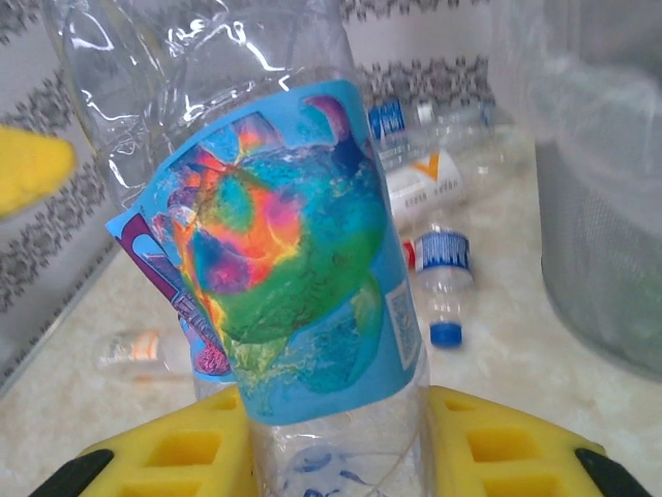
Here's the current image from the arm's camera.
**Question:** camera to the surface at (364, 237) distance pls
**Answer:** about 6.1 centimeters

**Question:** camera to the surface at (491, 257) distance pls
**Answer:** about 45.2 centimeters

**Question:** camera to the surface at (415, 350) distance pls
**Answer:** about 7.0 centimeters

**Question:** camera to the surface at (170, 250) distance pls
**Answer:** about 7.2 centimeters

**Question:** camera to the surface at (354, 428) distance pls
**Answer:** about 6.5 centimeters

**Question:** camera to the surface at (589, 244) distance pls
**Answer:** about 26.5 centimeters

